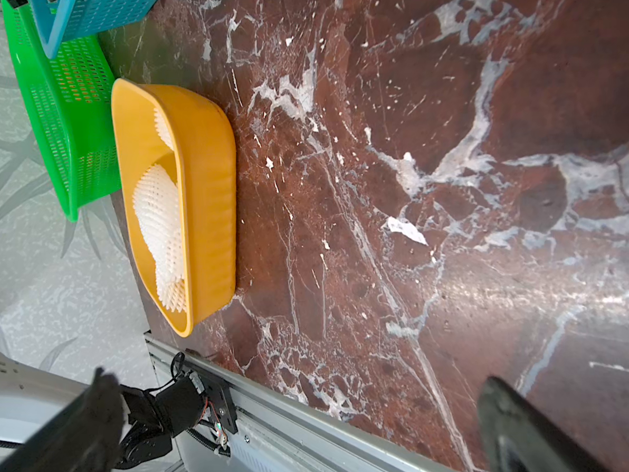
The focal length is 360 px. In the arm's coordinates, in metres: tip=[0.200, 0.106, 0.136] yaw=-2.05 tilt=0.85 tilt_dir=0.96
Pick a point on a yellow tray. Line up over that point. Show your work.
Yellow tray: pixel (200, 168)
Going straight down, the gripper lands at: (497, 230)
Gap right in the picture ≈ -0.219 m
Gap up in the picture ≈ -0.015 m (measured in the arm's xy plane; from this camera angle, the point appears above the landing spot)
Picture right, in the arm's axes = (cos(yaw), sin(yaw)) = (cos(-2.05), sin(-2.05)) = (-0.461, -0.887)
Picture up, in the arm's axes = (-sin(yaw), cos(yaw)) = (0.887, -0.461)
Move = gap right * picture right + gap up * picture up = -0.219 * (-0.461, -0.887) + (-0.015) * (0.887, -0.461) = (0.088, 0.201) m
Target = tip + move = (0.200, 0.106) + (0.088, 0.201) = (0.288, 0.307) m
Distance to move = sqrt(0.088^2 + 0.201^2) = 0.219 m
Lined up before moving (within 0.02 m)? 0.219 >= 0.02, so no
